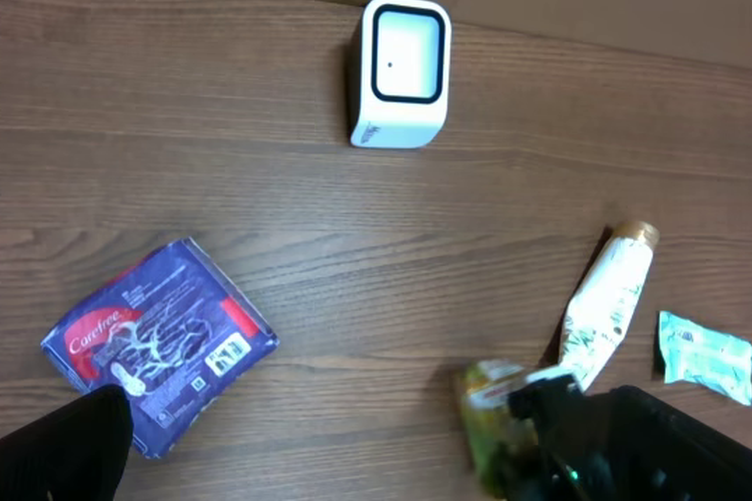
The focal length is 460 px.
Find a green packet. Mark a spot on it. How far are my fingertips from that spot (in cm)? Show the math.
Where the fingertips would meet: at (357, 411), depth ≈ 9.5 cm
Green packet: at (709, 358), depth ≈ 54.6 cm
Ahead = object depth − fingertip depth = 54.6 − 9.5 = 45.1 cm
Right of the fingertips ≈ 42.3 cm
Down from the fingertips ≈ 9.8 cm
Distance = √(ahead² + right² + down²) = √(45.1² + 42.3² + 9.8²) = 62.6 cm
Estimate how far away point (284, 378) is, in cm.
42.4
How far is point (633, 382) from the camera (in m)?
0.54
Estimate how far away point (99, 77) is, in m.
0.41
